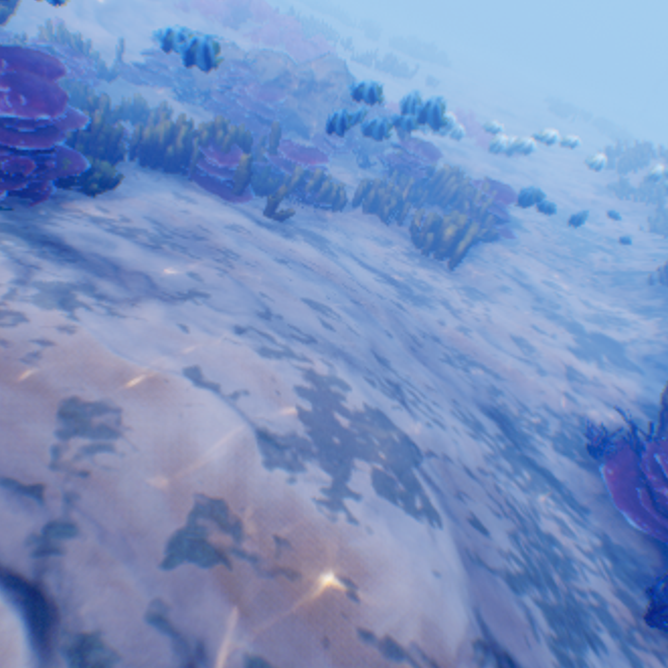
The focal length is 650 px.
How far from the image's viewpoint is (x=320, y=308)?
6.33 m

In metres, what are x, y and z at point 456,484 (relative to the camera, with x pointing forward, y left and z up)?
(5.00, -0.92, -1.10)

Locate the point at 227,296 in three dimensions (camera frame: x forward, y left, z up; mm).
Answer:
(5318, 877, 332)

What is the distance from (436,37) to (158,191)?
5870cm

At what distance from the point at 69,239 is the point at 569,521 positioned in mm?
5235

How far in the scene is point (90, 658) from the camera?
250 cm

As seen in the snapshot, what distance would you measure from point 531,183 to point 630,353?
9904 mm

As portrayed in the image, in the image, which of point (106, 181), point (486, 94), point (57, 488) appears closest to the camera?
point (57, 488)

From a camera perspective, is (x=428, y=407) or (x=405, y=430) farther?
(x=428, y=407)

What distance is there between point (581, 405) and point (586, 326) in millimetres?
2848

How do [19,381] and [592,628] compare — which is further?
[592,628]

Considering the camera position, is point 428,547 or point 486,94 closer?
point 428,547

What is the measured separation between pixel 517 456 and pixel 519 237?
8.58m

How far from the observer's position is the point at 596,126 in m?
37.0

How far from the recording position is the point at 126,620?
8.73 feet

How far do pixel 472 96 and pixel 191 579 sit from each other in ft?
103

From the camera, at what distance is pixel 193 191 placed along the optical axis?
29.1 ft

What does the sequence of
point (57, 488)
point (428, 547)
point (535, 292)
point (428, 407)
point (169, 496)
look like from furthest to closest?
1. point (535, 292)
2. point (428, 407)
3. point (428, 547)
4. point (169, 496)
5. point (57, 488)

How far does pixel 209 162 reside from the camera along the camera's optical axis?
9.27 m

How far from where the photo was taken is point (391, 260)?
10.7m

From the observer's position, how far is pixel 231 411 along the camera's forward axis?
390 cm

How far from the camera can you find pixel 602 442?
7736mm

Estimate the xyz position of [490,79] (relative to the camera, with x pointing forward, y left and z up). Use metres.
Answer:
(42.25, -10.56, 17.23)
